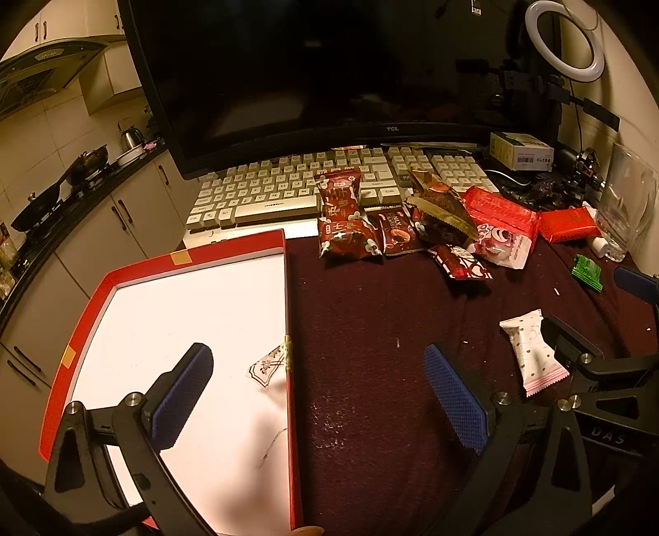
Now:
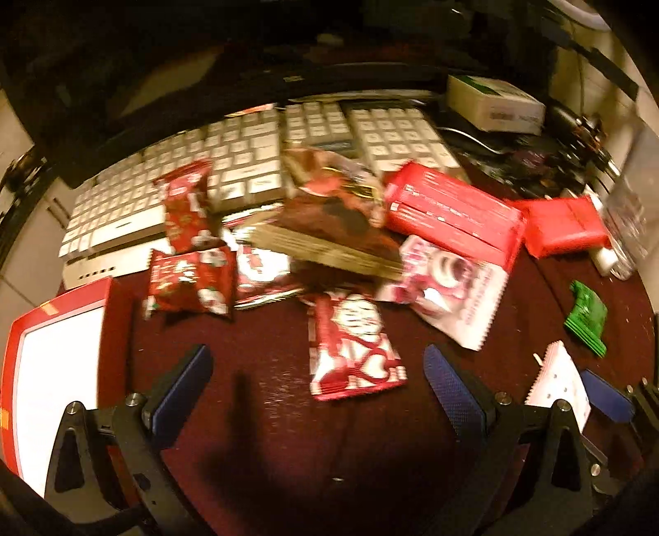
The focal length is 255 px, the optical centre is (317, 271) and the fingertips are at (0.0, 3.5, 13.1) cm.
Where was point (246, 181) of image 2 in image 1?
[377, 189]
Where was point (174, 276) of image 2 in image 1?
[346, 230]
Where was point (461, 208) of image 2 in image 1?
[503, 211]
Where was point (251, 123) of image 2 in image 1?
[367, 155]
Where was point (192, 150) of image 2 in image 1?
[327, 165]
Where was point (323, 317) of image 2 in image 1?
[445, 252]
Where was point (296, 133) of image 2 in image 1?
[400, 166]
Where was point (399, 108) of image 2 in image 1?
[460, 155]
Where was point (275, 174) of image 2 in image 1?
[395, 187]
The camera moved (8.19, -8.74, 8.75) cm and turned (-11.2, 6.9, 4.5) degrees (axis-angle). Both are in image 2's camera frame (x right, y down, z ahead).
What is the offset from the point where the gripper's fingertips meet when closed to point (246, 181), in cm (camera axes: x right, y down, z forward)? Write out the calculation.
Match in image 1: (377, 189)
Lens distortion: too large to triangulate
Depth by eye ≈ 18.1 cm
Right of the camera ≈ -5.4 cm
Down from the camera ≈ -6.8 cm
Offset = (right, down, depth) − fingertips = (-5.4, -6.8, 18.1) − (0.0, 3.5, 13.1) = (-5.4, -10.3, 5.0) cm
Is that point where the fingertips would close? no
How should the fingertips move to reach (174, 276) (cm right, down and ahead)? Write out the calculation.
Match in image 1: (346, 230)
Lens distortion: too large to triangulate
Depth by eye ≈ 13.7 cm
Right of the camera ≈ -8.7 cm
Down from the camera ≈ 0.3 cm
Offset = (right, down, depth) − fingertips = (-8.7, 0.3, 13.7) − (0.0, 3.5, 13.1) = (-8.7, -3.2, 0.6) cm
Is that point where the fingertips would close? no
